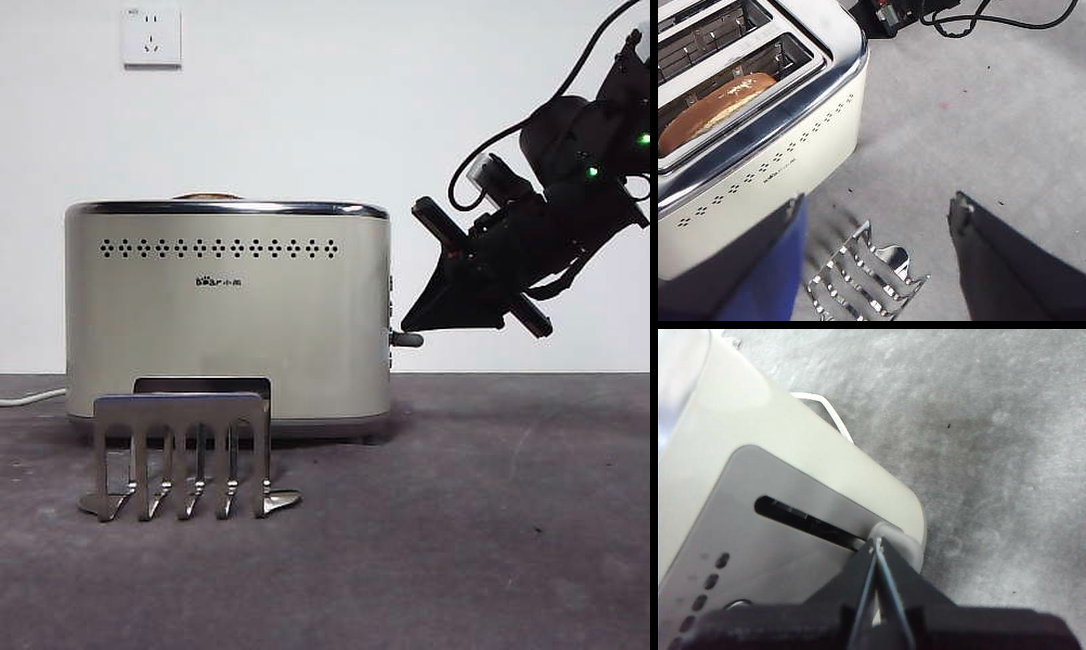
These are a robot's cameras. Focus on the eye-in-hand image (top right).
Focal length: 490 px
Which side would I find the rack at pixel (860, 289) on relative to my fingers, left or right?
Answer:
Easy: left.
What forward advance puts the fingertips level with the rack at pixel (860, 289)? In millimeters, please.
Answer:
Approx. 273 mm.
